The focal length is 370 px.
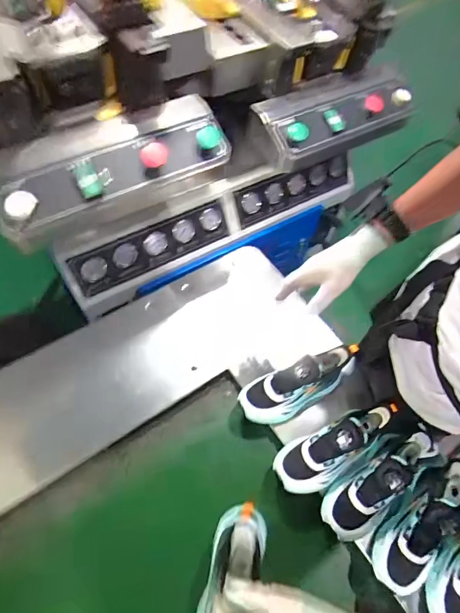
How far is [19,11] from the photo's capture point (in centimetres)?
70.3

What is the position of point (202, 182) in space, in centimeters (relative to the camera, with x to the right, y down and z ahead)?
(-5.4, -24.2, 73.0)

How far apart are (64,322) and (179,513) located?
105.4 cm

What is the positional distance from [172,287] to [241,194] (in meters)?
0.369

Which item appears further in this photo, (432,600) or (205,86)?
(205,86)

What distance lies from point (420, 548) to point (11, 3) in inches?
45.82

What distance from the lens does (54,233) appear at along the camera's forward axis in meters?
0.627

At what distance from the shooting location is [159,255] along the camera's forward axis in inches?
38.27

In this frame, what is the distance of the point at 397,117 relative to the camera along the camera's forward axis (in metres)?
0.937

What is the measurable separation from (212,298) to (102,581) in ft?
1.810

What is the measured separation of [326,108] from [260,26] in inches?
9.07

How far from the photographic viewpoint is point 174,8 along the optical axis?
2.481ft

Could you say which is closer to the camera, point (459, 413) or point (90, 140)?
point (459, 413)

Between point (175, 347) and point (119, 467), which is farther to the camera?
point (175, 347)

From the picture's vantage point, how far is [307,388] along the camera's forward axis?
0.683m

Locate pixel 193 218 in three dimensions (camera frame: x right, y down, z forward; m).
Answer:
(-0.096, -0.230, 0.985)

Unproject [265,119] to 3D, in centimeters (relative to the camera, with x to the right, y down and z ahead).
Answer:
(8.1, -42.4, 85.1)

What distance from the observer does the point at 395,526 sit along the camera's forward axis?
595 millimetres

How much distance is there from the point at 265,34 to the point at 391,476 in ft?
2.992

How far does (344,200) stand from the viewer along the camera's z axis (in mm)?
1250

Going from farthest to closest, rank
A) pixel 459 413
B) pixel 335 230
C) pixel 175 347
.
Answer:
pixel 335 230, pixel 175 347, pixel 459 413

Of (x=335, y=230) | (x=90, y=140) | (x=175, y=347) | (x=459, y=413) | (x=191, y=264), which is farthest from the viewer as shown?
(x=335, y=230)

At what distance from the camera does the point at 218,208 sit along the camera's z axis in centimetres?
101.3
